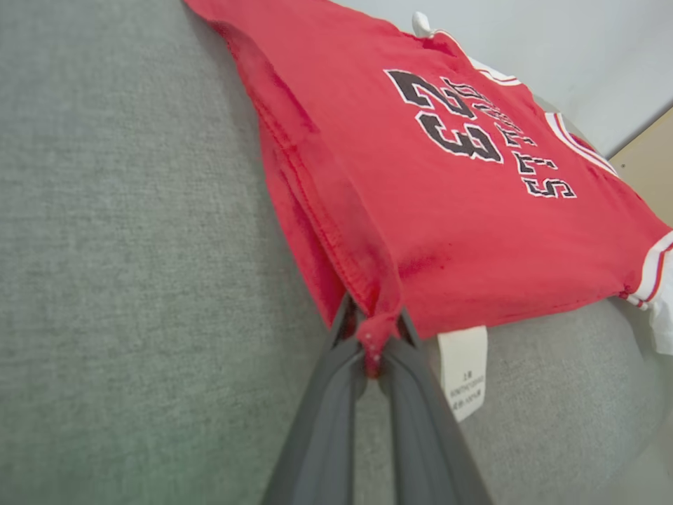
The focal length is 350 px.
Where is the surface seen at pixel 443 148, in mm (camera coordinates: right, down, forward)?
(67, -65, 210)

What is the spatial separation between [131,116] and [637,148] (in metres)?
1.75

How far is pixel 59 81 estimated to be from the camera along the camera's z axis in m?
0.13

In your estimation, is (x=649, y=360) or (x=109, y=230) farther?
(x=649, y=360)

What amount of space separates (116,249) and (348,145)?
0.10 metres

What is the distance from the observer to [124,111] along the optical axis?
0.444ft

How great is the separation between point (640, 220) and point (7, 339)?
393mm

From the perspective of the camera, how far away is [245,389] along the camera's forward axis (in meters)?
0.11

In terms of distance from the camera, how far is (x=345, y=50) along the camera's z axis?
0.727 ft

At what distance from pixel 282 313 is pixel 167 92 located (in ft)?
0.35

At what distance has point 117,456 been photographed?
0.09 m

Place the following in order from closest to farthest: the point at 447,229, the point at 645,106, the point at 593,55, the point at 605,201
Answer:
the point at 447,229
the point at 605,201
the point at 593,55
the point at 645,106

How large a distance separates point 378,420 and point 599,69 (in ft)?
3.74

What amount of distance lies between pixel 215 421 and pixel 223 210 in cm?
7.0

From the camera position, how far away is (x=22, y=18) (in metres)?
0.14

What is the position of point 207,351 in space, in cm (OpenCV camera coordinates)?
(-3.8, 2.9, 10.7)

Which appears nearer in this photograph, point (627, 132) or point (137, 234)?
point (137, 234)

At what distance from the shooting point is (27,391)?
0.283 feet

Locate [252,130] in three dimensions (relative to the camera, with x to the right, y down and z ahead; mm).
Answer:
(-37, -55, 157)

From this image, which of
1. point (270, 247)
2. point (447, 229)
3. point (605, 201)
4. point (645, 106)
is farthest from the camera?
point (645, 106)

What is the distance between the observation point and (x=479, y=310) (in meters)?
0.15

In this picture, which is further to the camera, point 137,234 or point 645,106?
point 645,106

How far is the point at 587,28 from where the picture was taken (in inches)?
27.96
